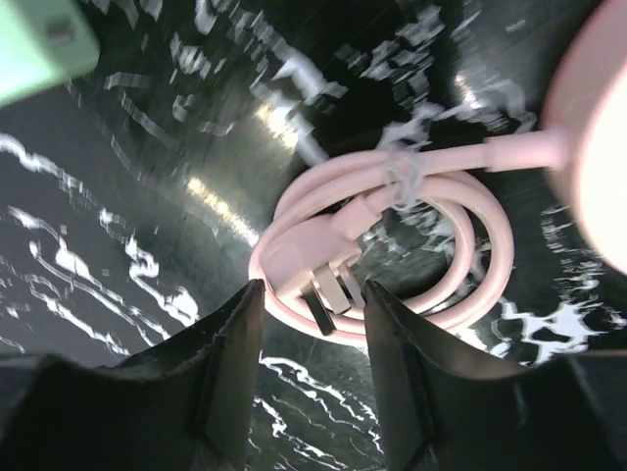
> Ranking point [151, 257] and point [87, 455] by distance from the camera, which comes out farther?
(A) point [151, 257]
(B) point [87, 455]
(A)
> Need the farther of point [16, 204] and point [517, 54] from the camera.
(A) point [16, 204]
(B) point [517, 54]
(A)
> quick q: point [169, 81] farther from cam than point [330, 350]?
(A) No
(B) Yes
(A)
